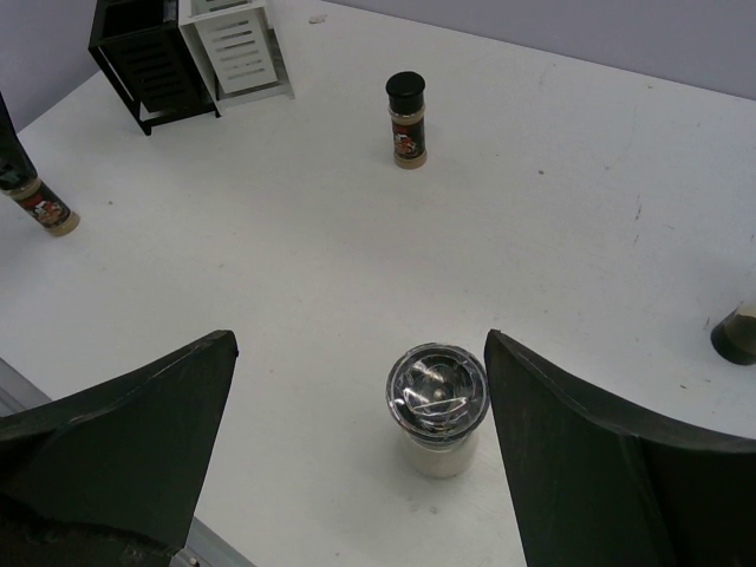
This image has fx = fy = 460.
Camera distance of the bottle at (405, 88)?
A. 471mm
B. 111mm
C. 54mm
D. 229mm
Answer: A
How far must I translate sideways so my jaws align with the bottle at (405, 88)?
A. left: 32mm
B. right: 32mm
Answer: B
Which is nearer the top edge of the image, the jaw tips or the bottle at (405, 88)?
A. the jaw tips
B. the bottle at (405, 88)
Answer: B
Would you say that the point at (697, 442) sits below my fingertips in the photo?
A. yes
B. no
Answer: A
